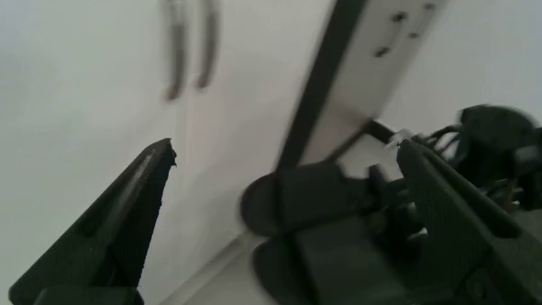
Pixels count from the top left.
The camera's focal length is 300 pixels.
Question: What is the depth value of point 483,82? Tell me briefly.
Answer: From where the picture was taken, point 483,82 is about 92.2 centimeters away.

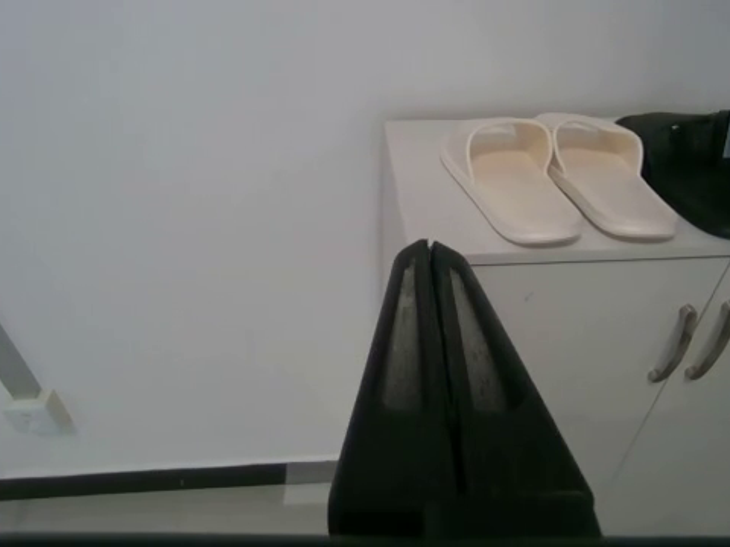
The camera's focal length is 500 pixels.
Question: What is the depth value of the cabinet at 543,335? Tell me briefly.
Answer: From where the picture was taken, the cabinet at 543,335 is about 33.2 centimeters away.

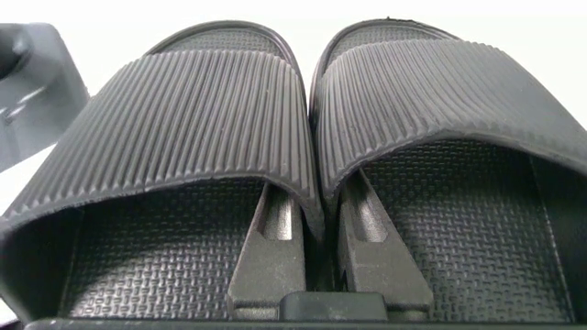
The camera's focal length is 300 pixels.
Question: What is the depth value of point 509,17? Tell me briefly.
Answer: From where the picture was taken, point 509,17 is about 32.6 centimeters away.

